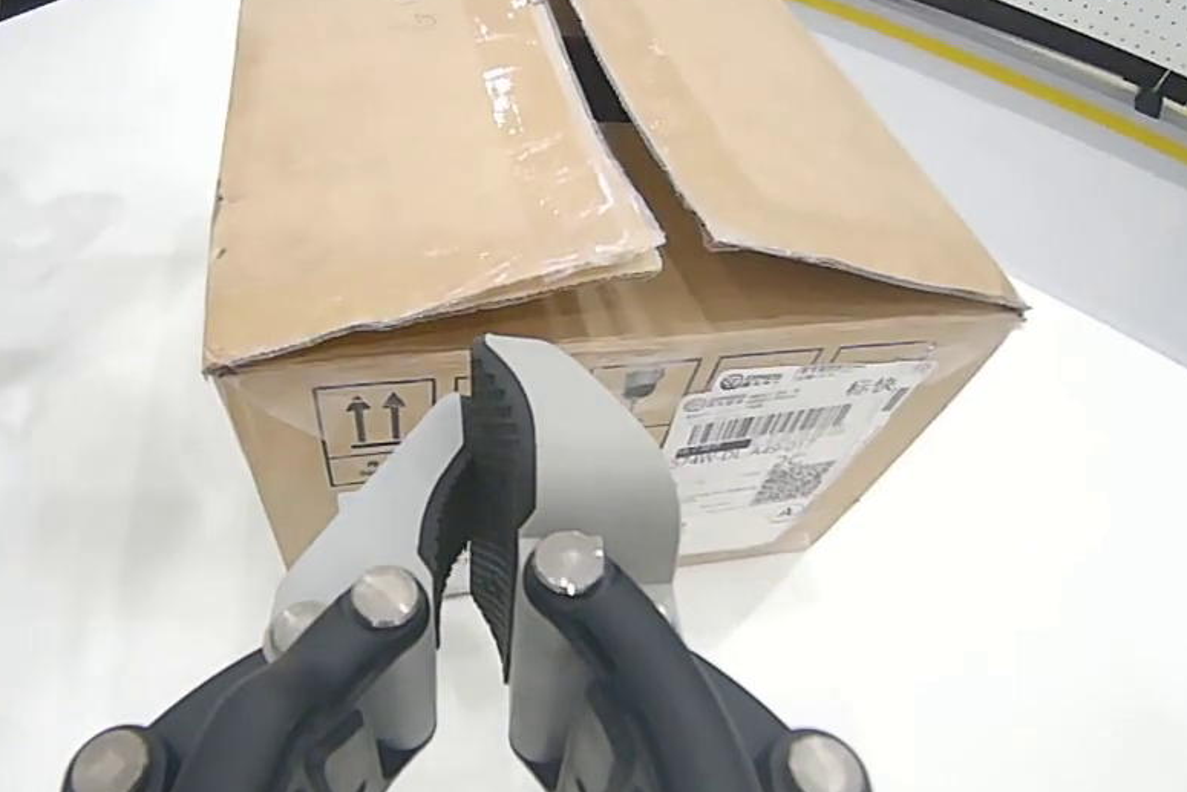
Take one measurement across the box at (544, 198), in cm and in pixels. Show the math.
Real span ≈ 22.0 cm
Edges: (217, 201), (941, 195)
Span in the image = √((941 - 217)² + (201 - 195)²) = 724 px
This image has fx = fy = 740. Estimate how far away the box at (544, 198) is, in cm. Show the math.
Distance = focal length × real span / span in the image = 740 × 22.0 / 724 = 22.5 cm
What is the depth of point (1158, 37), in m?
1.729
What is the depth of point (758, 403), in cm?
23.4
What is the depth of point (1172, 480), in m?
0.380
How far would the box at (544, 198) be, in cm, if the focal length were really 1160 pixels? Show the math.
Distance = focal length × real span / span in the image = 1160 × 22.0 / 724 = 35.2 cm
